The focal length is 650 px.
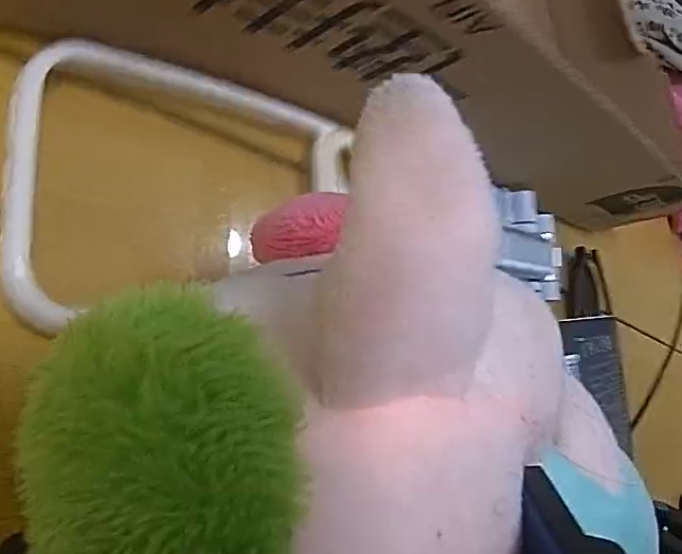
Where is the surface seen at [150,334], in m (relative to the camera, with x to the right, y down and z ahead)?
(-0.028, 0.008, 0.094)

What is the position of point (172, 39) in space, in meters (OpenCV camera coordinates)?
(-0.045, -0.064, 0.165)

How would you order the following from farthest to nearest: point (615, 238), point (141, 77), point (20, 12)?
point (615, 238)
point (141, 77)
point (20, 12)

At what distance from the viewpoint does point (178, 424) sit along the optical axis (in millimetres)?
88

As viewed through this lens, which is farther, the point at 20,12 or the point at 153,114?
the point at 153,114

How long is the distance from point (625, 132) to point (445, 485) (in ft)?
0.680

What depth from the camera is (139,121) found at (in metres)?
0.172

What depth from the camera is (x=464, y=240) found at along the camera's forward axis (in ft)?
0.307

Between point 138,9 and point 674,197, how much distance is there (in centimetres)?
31.3

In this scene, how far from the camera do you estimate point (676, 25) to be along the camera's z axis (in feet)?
2.259

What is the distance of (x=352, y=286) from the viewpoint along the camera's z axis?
3.71 inches

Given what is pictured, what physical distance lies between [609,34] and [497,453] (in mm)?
437

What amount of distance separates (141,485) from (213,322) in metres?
0.027

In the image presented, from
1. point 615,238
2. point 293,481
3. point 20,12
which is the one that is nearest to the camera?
point 293,481

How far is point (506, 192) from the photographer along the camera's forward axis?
29.7cm

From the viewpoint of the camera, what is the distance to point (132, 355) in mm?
92

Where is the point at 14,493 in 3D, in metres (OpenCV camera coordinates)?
(-0.073, 0.049, 0.129)

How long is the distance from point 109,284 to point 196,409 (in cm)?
8.0

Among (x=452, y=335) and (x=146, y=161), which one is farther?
(x=146, y=161)

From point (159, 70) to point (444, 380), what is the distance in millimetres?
123

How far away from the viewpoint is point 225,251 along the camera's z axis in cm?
18.8

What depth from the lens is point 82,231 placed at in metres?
0.155

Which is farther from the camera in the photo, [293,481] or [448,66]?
[448,66]
